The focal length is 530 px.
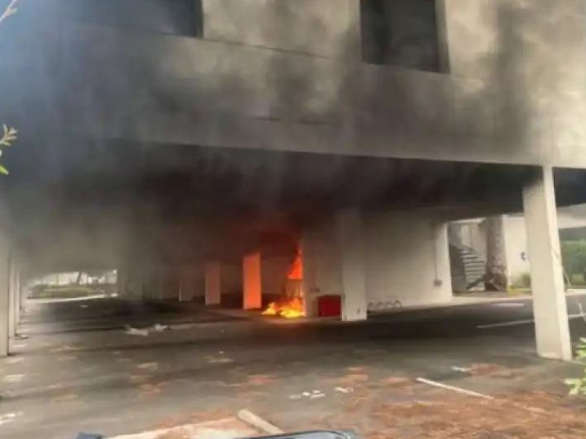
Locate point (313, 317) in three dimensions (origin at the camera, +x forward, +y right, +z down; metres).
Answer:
(14.11, 0.56, 2.60)

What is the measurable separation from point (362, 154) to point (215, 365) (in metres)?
4.41

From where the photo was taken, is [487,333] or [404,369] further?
[487,333]

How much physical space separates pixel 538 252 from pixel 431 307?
9164 mm

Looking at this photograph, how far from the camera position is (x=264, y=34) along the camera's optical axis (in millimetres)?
4473

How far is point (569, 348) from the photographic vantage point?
6.78 meters

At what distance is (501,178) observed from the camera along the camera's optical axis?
6.91 m

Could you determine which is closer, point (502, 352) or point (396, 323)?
point (502, 352)

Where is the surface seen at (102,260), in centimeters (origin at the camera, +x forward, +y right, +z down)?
(2033, -719, 154)

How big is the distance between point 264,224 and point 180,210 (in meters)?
3.88

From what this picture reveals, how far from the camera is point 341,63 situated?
15.8 feet

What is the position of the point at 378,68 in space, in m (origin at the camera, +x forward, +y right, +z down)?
(5.04, 0.83, -1.46)

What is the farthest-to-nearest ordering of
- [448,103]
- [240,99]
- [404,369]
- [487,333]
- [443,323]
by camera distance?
[443,323] > [487,333] > [404,369] > [448,103] > [240,99]

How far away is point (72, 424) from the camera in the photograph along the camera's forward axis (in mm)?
5081

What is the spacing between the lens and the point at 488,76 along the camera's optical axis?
5.72 m

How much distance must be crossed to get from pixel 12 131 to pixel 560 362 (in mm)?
6883

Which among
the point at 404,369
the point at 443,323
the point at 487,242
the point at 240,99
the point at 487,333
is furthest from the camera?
the point at 487,242

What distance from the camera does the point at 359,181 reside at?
736cm

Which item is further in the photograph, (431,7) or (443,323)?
(443,323)

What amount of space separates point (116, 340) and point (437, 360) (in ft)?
24.5

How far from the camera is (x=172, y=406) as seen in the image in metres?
5.53

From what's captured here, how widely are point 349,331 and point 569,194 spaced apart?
198 inches

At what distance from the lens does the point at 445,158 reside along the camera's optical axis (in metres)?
5.46
